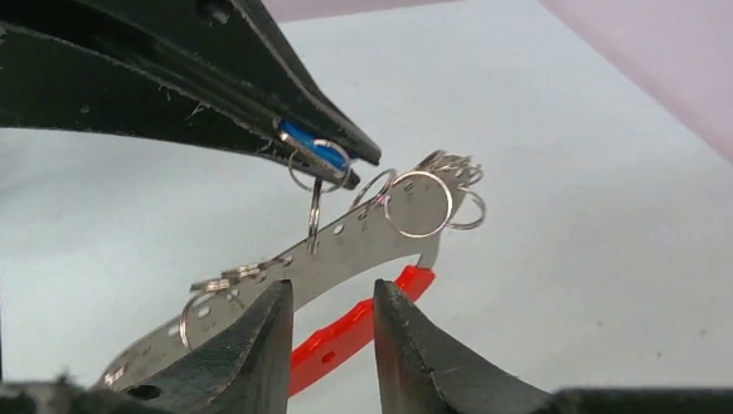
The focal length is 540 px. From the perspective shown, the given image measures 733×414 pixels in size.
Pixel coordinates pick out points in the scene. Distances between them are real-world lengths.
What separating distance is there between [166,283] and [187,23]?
0.327m

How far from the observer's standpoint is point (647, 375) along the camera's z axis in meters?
0.409

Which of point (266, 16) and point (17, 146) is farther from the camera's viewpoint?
point (17, 146)

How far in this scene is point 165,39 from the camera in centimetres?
11.2

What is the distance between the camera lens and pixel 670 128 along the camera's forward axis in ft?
2.047

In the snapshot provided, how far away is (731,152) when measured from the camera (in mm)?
601

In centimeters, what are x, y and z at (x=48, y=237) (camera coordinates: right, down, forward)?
(-25.5, 2.4, 41.6)

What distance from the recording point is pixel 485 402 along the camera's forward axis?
0.069m

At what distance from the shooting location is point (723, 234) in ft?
1.709

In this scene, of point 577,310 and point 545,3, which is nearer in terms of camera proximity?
point 577,310

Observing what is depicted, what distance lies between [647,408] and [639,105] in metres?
0.695

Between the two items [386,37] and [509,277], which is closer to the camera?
[509,277]

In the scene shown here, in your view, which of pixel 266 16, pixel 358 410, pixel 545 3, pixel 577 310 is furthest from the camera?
pixel 545 3

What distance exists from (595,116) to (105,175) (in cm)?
51.5

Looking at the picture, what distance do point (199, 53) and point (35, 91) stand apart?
0.036 metres

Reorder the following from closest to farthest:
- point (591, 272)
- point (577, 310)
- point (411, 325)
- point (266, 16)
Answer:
point (411, 325) < point (266, 16) < point (577, 310) < point (591, 272)

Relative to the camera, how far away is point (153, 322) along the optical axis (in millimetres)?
381

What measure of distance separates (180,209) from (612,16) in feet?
1.893

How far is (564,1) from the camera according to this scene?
0.764 m

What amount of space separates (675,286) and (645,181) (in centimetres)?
12.9

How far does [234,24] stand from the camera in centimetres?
12.3

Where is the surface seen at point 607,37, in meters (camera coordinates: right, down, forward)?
(0.303, -0.214, 0.711)

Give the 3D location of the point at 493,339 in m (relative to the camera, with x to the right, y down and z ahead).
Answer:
(0.095, 0.100, 0.411)
